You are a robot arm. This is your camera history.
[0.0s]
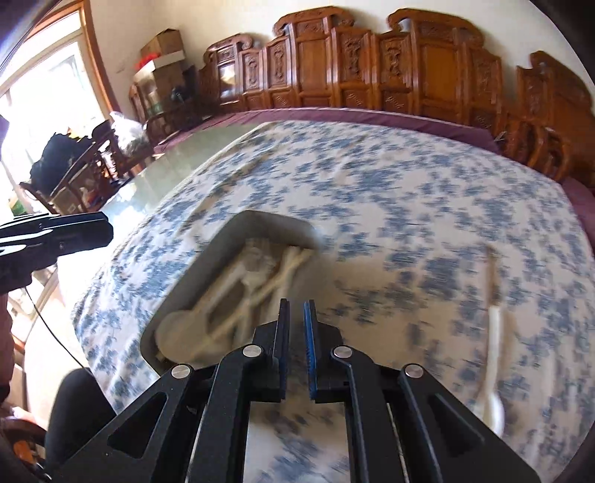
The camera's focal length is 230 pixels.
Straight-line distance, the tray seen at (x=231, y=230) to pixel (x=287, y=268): 8cm.
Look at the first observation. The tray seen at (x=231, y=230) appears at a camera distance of 27cm.
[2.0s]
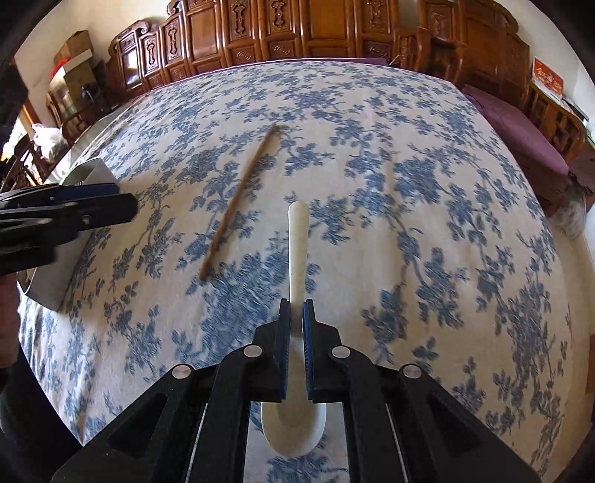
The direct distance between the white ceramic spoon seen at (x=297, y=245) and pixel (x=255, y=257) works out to 4cm.
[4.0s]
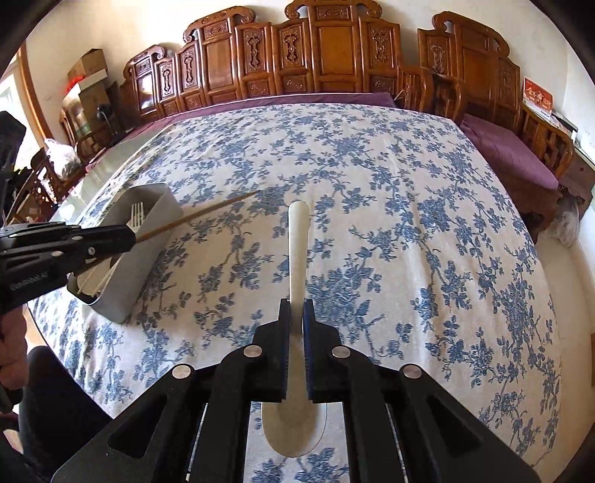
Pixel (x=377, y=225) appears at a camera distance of 26cm.
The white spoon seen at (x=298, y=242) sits 14cm from the camera.
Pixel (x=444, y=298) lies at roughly 20cm from the camera.
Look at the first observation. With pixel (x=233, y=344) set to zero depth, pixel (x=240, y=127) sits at 51cm.
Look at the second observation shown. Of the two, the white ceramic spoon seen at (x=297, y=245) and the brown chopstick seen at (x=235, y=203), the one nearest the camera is the white ceramic spoon.
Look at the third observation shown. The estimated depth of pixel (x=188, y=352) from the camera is 19cm.
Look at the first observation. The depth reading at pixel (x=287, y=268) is 26cm.
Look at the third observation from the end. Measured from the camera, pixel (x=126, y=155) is 128cm away.
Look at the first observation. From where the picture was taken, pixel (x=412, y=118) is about 86cm away.
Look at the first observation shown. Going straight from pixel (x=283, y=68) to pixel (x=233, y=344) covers 151cm.
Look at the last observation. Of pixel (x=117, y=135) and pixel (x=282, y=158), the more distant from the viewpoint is pixel (x=117, y=135).
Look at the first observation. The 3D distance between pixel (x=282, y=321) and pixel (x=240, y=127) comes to 80cm.
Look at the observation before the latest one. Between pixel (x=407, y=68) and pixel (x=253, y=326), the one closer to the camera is pixel (x=253, y=326).
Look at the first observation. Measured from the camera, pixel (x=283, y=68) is 109cm away.
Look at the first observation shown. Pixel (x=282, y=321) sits 10cm from the camera.
